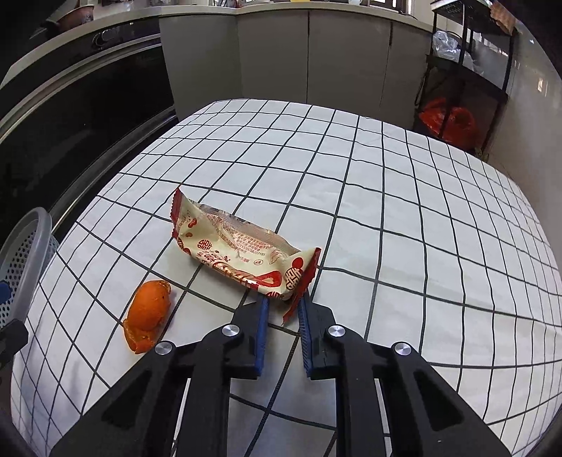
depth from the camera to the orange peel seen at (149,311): 10.2 cm
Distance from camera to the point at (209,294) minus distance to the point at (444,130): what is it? -33.3 cm
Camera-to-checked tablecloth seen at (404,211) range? 16.9 cm
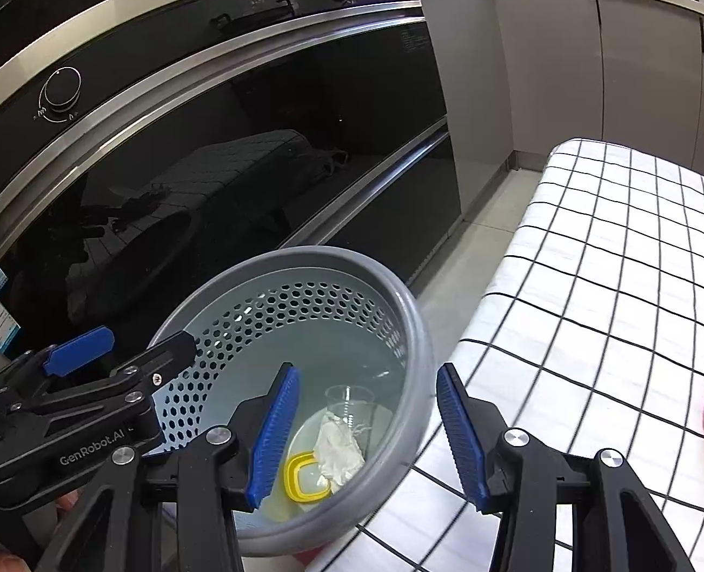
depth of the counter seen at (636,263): 20.9 cm
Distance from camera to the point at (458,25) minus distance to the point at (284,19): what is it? 27.5 cm
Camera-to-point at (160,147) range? 30.1 cm
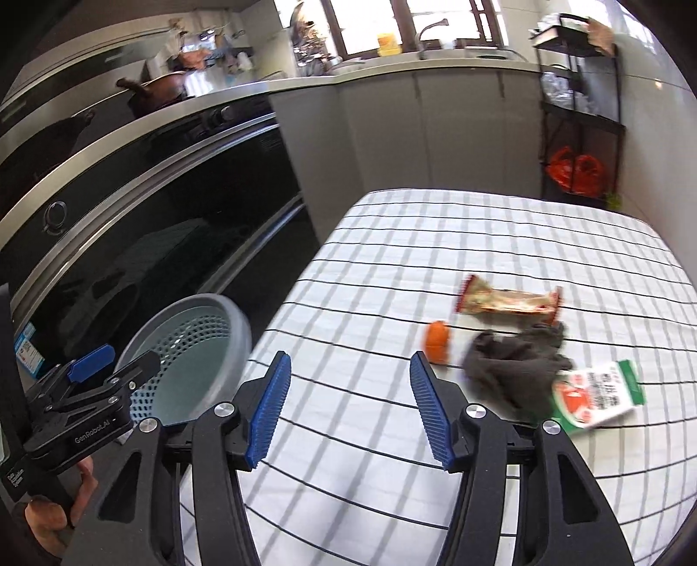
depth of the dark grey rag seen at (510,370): 16.5 cm
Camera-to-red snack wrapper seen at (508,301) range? 24.6 cm
